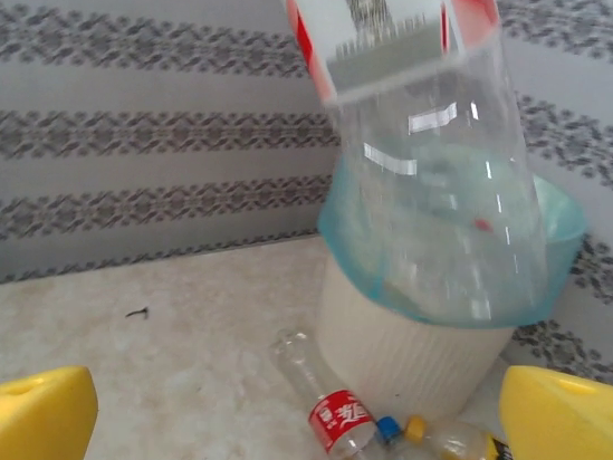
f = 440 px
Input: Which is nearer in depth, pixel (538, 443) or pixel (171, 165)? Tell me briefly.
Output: I'd say pixel (538, 443).
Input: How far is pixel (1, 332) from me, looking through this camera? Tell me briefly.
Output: 55.6 cm.
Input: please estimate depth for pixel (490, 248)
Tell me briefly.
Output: It's roughly 37.7 cm from the lens.
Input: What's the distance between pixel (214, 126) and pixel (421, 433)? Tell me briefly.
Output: ~55.3 cm
